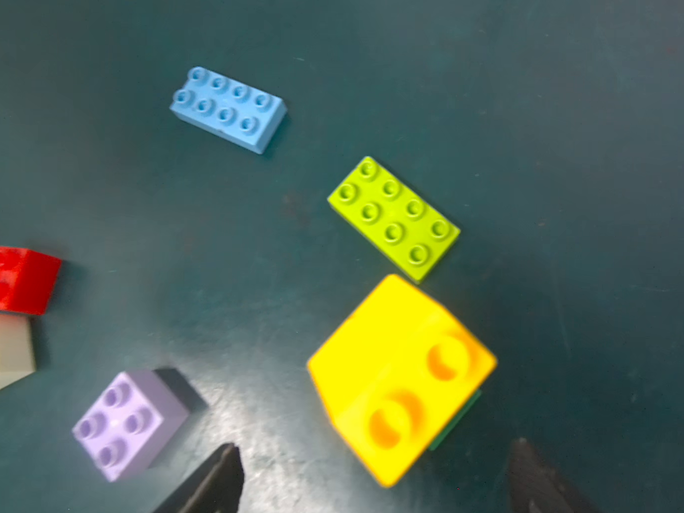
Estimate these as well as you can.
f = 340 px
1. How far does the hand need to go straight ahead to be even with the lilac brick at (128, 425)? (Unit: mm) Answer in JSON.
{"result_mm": 45}
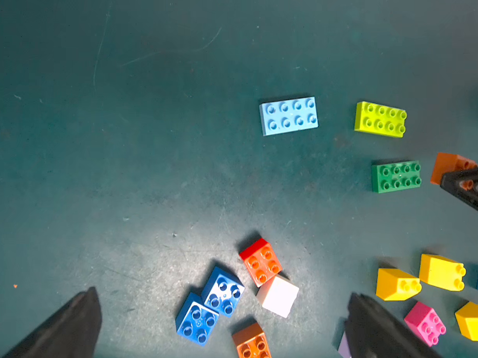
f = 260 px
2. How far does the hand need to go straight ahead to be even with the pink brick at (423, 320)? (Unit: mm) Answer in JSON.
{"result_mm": 139}
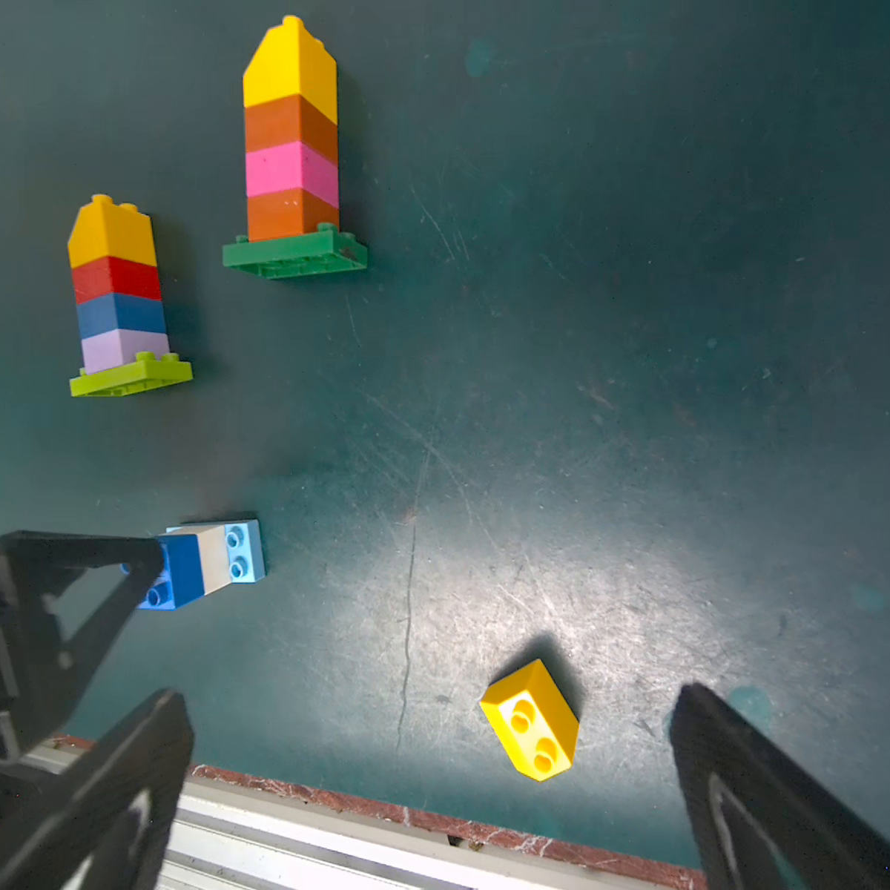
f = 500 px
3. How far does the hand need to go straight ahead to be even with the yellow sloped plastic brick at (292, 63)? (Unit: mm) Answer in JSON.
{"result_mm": 209}
